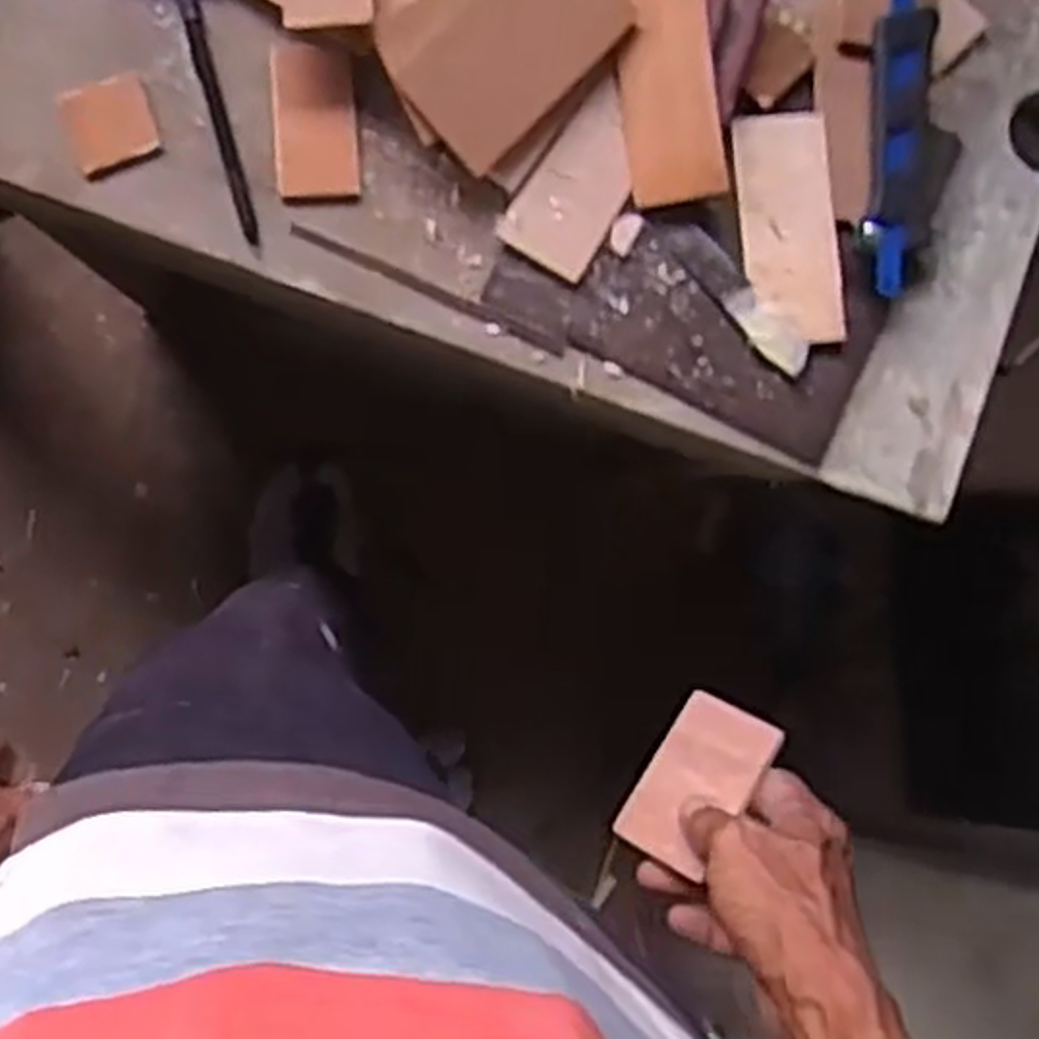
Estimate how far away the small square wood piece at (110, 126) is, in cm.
59.9
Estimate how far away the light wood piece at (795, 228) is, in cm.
61.9
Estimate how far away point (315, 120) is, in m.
0.603
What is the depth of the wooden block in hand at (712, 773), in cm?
58.9
